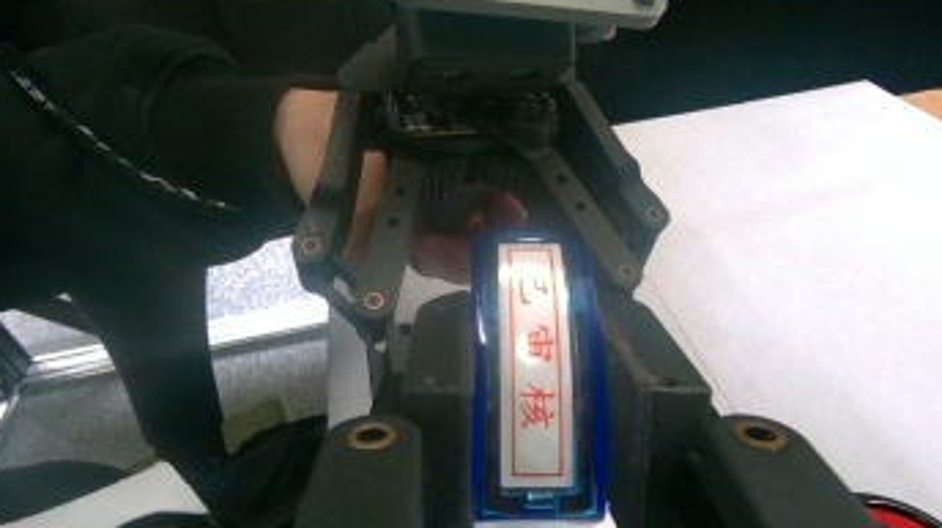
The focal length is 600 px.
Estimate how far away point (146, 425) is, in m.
0.475
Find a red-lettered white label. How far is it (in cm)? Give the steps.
Location: (538, 452)
Edge pixels: (534, 244), (538, 487)
Size in pixels = sqrt((538 - 534)^2 + (487 - 244)^2) = 243 px
Physical size ≈ 3.7 cm
Distance = focal length * physical size / size in pixels = 600 * 3.7 / 243 = 9.1 cm
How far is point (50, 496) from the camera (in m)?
0.312
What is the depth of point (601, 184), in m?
0.173
